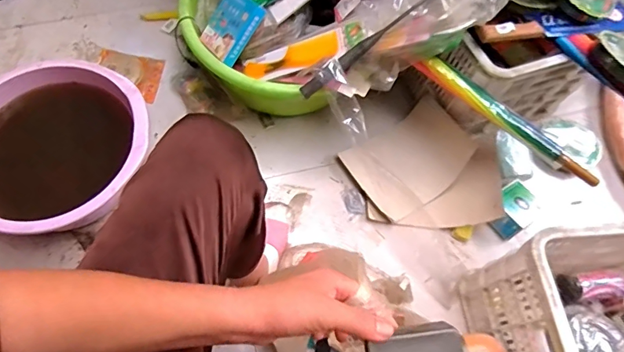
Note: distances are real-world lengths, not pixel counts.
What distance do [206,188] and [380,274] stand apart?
550 mm

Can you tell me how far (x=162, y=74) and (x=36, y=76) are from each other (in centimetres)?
30.5

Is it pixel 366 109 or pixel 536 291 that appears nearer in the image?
pixel 536 291

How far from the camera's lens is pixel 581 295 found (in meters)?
0.90

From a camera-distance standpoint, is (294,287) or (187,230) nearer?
(294,287)

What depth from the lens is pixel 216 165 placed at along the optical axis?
46.4 cm

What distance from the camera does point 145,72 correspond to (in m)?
1.06

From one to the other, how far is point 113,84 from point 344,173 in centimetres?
54.5

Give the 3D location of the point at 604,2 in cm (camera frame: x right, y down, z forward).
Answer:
(53.0, -32.2, 86.8)

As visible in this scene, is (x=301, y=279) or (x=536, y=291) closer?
(x=301, y=279)

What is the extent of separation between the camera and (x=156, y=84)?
1057 millimetres

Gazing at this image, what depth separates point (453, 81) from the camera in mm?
865

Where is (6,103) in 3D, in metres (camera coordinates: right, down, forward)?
(-0.636, -0.150, 0.824)

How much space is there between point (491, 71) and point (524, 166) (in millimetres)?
263

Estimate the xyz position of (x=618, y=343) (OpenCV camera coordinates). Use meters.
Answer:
(0.558, 0.306, 0.901)

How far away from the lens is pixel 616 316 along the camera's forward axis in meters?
0.92

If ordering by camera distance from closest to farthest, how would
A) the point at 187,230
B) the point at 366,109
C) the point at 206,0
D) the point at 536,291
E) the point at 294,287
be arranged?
the point at 294,287, the point at 187,230, the point at 536,291, the point at 206,0, the point at 366,109

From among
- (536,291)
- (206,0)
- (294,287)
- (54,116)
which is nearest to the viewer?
(294,287)

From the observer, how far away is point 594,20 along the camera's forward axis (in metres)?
0.86

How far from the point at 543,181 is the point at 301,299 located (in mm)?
895

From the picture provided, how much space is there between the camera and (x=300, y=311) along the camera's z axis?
36.3cm

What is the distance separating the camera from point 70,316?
31.9 cm

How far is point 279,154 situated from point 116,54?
0.51 m
